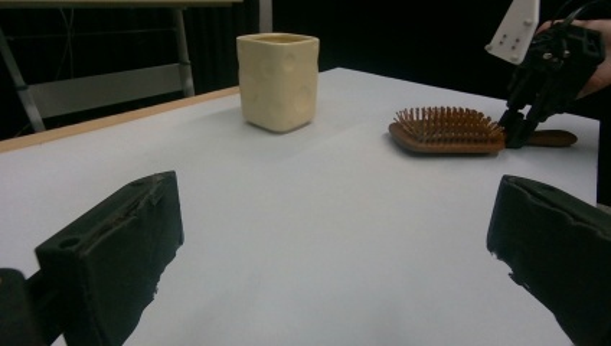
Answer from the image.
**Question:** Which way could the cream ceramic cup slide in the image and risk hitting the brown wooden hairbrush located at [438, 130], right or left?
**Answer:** right

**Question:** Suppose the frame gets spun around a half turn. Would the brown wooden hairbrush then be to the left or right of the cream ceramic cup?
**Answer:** left

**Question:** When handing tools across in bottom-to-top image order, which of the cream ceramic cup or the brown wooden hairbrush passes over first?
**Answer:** the brown wooden hairbrush

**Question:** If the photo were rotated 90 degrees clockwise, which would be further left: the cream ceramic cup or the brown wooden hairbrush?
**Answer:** the brown wooden hairbrush

